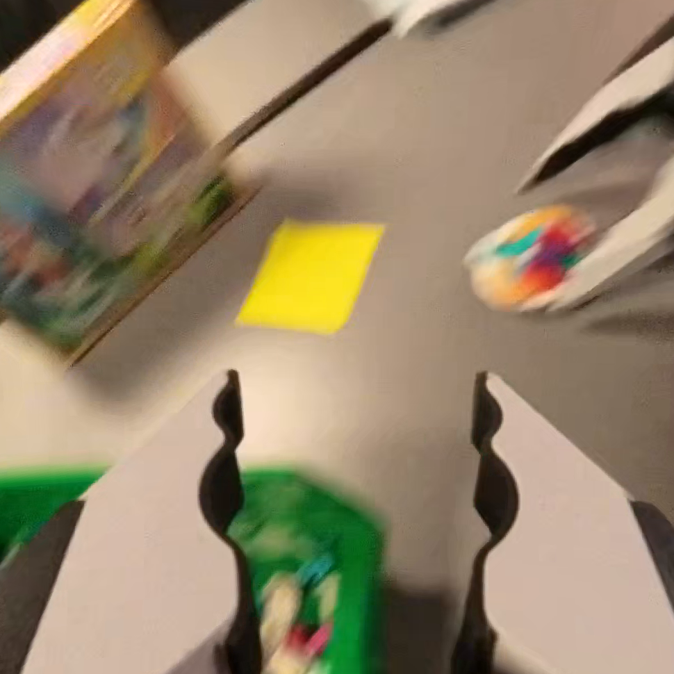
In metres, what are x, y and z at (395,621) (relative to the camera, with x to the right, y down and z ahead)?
(0.029, 0.142, 0.256)

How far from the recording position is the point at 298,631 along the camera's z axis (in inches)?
10.16

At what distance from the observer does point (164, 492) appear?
3.61 inches

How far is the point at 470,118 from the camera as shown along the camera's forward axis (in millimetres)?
429

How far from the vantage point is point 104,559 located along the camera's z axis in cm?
7.8

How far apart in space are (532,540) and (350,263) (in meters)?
0.325

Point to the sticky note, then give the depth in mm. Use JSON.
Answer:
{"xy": [313, 275], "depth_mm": 400}

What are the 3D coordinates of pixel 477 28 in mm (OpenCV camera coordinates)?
(111, -232, 479)

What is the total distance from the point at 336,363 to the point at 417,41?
29.5 centimetres

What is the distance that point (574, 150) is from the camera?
32.8cm

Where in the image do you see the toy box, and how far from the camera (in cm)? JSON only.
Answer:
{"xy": [46, 199], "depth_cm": 37.0}

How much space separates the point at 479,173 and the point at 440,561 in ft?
0.856

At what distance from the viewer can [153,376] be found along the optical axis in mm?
399

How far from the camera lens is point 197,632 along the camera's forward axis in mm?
66

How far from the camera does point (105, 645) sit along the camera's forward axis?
65 mm

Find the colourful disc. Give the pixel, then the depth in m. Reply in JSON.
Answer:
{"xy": [529, 258], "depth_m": 0.331}
